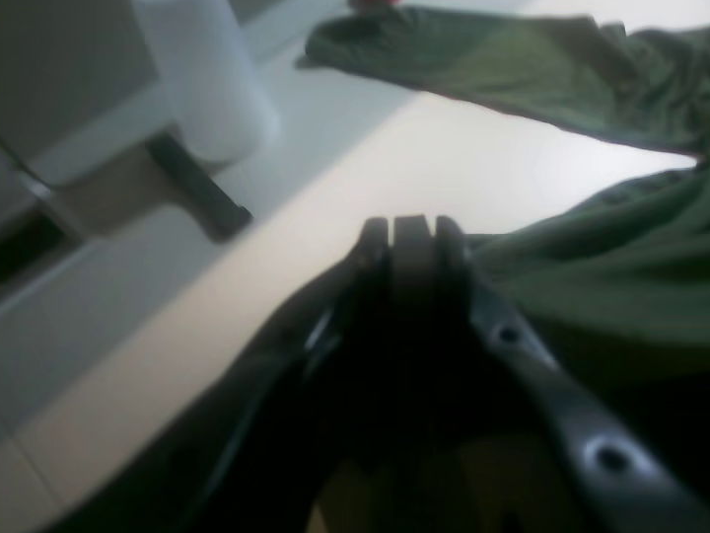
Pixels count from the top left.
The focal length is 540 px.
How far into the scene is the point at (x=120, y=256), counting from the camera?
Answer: Approx. 41.6 centimetres
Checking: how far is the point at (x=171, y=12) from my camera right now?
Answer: Approx. 37.1 centimetres
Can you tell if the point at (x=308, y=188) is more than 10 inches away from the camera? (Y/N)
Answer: Y
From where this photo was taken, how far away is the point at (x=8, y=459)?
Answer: Approx. 34.0 centimetres
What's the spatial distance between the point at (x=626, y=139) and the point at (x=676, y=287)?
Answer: Approx. 13.7 centimetres
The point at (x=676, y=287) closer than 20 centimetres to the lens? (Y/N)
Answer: N
